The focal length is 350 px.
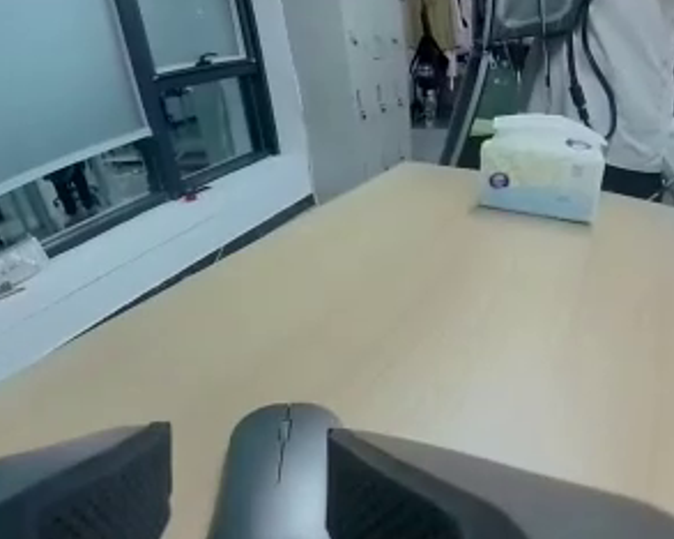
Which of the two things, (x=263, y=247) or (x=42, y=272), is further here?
(x=42, y=272)

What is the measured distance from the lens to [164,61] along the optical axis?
164.8 cm

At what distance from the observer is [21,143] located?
1120mm

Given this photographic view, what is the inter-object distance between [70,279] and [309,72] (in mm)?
1834

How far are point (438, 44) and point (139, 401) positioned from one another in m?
3.703

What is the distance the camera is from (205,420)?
0.195 m

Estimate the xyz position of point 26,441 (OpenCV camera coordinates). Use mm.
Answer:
(-205, 124, 164)

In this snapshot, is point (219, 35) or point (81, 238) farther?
point (219, 35)

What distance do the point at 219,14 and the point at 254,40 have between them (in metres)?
0.290

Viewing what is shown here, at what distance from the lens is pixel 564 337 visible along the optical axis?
0.235m

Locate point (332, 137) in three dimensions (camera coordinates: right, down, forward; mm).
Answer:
(-10, -858, 2195)

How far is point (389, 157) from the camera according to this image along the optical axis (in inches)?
99.01

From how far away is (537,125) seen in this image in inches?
14.45

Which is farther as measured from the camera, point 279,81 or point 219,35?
point 279,81

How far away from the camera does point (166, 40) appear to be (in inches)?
63.87

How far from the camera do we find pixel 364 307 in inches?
11.20

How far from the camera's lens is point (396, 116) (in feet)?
8.112

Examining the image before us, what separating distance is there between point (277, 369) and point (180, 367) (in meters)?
0.074

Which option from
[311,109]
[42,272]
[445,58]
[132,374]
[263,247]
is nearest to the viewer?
[132,374]

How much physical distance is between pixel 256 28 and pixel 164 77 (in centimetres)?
80.3

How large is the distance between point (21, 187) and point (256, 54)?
1.728 metres

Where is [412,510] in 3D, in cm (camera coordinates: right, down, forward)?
(2.1, 5.9, 7.8)

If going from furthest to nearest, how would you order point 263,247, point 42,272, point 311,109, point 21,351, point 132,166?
point 311,109, point 132,166, point 42,272, point 21,351, point 263,247
